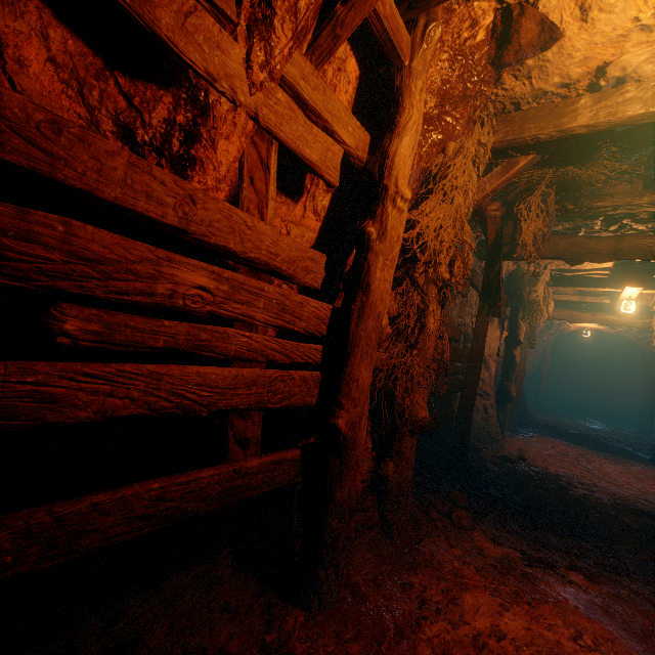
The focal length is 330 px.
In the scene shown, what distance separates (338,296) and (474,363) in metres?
3.52

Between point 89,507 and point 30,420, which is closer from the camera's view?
point 30,420

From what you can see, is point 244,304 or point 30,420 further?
point 244,304

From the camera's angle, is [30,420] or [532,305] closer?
[30,420]

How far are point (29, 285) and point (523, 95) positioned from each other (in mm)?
4284

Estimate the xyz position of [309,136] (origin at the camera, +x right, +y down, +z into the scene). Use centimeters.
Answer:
(-11, -113, 193)

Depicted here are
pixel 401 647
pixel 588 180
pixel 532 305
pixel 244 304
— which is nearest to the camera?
pixel 244 304

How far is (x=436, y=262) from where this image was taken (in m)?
3.19

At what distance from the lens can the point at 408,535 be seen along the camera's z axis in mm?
3203

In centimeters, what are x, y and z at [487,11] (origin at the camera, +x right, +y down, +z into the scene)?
(126, -248, 257)

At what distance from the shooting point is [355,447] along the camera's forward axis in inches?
90.5

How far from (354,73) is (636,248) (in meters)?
4.54

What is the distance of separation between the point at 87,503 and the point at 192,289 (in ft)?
3.07

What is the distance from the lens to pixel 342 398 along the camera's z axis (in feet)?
7.37

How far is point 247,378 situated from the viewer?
1.81m

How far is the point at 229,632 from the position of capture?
1968 millimetres

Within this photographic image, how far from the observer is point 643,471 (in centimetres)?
793

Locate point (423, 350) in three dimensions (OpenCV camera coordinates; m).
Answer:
(0.92, 0.22, 3.14)

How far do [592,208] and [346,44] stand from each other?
158 inches

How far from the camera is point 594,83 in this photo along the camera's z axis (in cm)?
300

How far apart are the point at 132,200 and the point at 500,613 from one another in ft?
11.2

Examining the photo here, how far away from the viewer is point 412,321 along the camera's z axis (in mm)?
3156

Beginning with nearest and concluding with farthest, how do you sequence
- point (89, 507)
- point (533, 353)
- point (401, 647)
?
point (89, 507) → point (401, 647) → point (533, 353)
